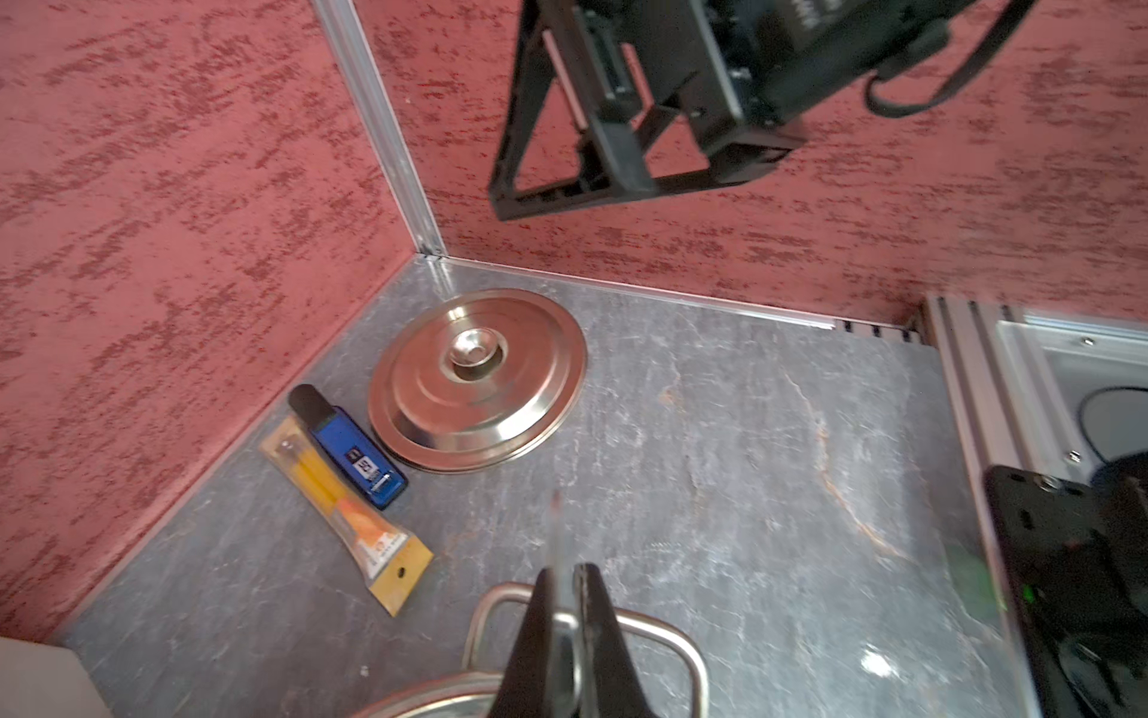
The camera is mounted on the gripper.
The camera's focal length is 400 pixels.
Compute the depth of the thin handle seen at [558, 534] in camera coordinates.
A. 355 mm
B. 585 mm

A

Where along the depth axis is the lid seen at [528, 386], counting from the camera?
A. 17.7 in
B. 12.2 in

A

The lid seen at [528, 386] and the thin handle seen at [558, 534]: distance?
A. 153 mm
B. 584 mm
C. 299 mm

A

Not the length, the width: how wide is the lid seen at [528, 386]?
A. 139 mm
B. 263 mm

B

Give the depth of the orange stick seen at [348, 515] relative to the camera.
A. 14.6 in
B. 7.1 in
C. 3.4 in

A

